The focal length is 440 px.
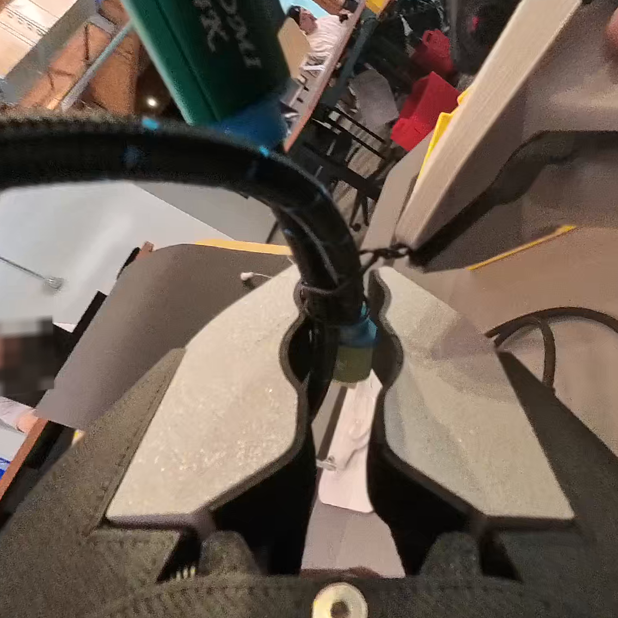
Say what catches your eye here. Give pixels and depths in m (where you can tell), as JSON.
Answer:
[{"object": "thin black twist tie", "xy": [386, 253]}, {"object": "green plug", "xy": [189, 12], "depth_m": 0.064}, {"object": "coiled black braided hdmi cable", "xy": [58, 148]}]

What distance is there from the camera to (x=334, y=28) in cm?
301.4

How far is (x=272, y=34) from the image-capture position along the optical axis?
71mm

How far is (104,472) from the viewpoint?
72 millimetres

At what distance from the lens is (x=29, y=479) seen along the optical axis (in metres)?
1.577

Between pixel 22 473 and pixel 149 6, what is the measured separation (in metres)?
1.891

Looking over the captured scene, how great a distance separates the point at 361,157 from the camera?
4.727 m

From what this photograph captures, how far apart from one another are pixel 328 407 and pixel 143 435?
677mm

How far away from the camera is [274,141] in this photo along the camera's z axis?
0.255 ft

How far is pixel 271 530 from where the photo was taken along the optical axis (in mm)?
74

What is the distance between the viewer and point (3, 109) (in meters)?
3.381

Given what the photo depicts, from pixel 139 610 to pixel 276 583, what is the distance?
15 mm

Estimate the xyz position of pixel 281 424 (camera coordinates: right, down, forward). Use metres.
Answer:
(-0.004, 0.020, 0.077)

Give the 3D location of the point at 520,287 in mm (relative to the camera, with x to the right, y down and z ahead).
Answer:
(221, -22, 436)

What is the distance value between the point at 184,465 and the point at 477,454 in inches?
1.85
